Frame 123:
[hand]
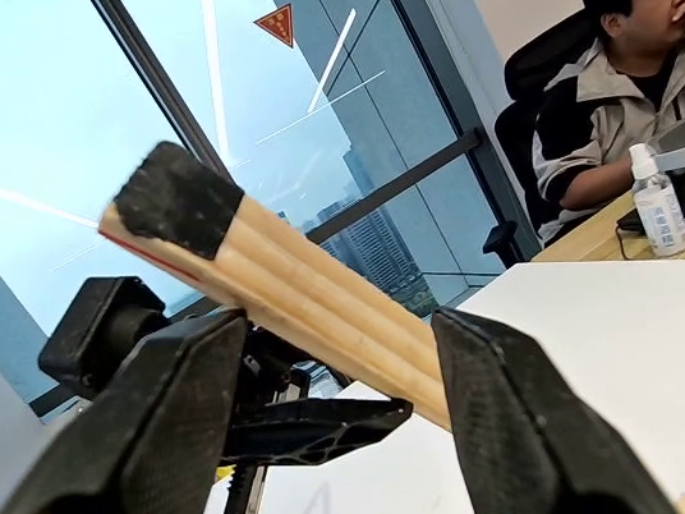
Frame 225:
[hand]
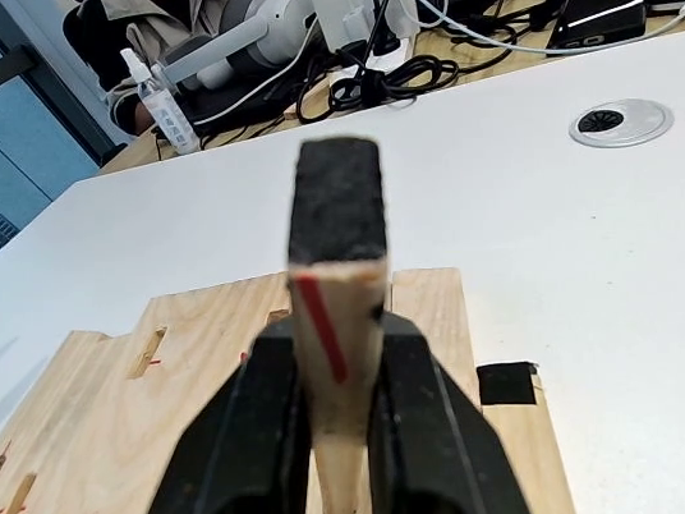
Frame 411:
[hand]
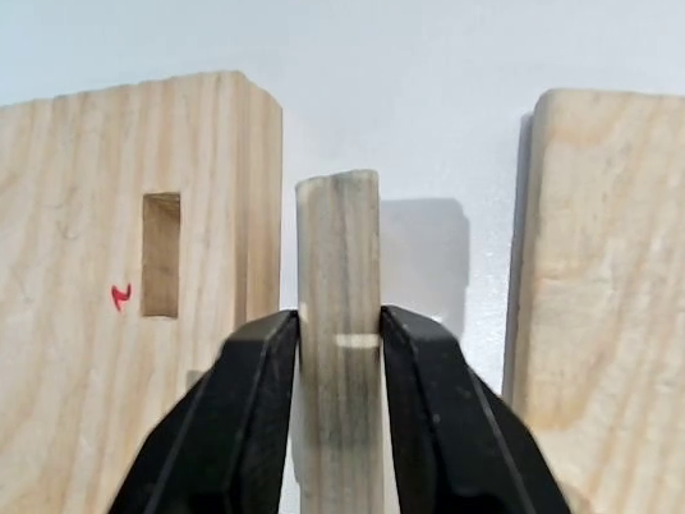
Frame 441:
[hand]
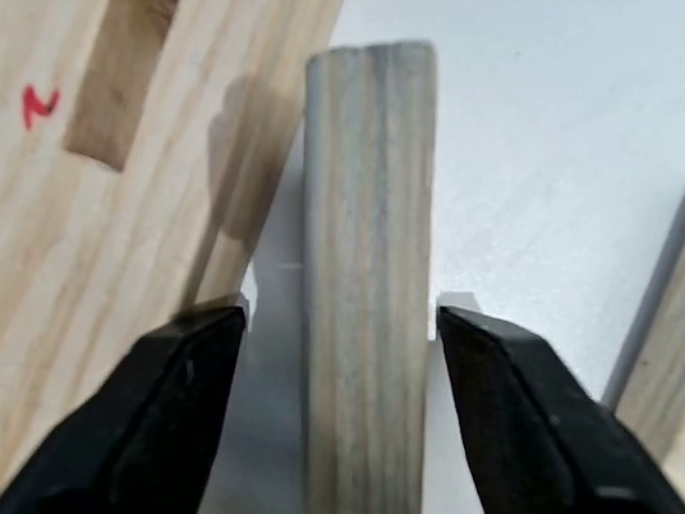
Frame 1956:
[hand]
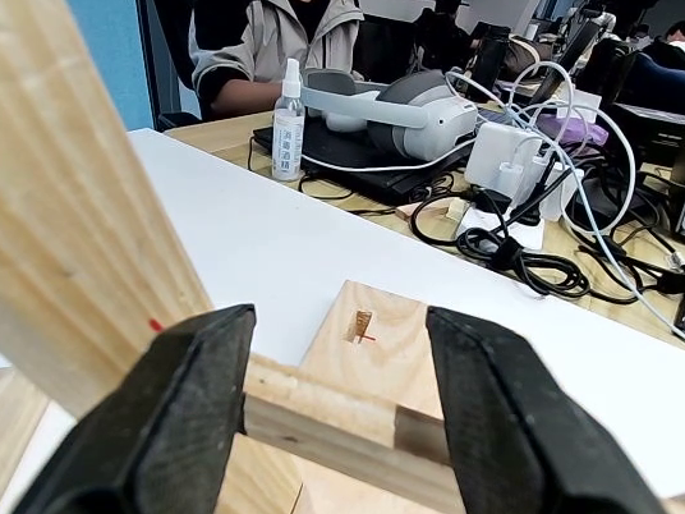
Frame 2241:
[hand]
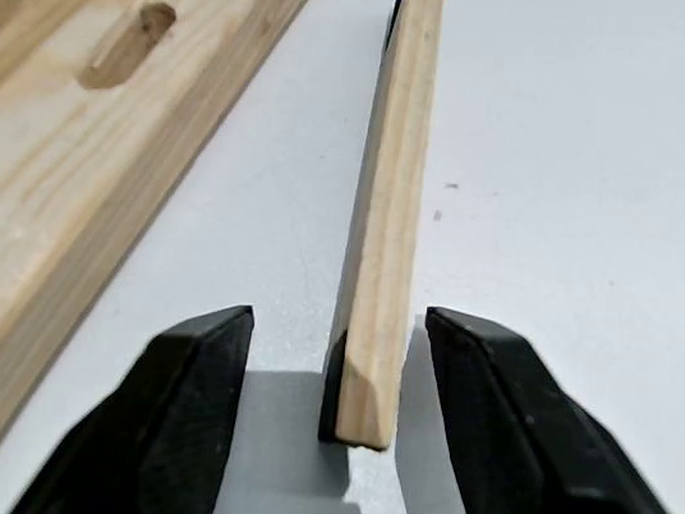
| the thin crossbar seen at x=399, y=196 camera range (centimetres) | 9.6 |
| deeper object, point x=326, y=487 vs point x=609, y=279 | point x=609, y=279 |
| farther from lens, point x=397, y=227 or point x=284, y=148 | point x=284, y=148 |
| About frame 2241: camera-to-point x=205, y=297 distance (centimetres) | 10.4 |
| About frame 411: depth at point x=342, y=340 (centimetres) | 9.6 |
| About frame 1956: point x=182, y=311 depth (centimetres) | 10.4 |
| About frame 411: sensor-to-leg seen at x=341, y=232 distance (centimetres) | 9.8 |
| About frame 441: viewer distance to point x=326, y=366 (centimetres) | 7.7 |
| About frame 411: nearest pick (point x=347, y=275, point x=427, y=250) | point x=347, y=275 |
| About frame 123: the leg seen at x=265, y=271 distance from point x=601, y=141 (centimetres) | 113.6 |
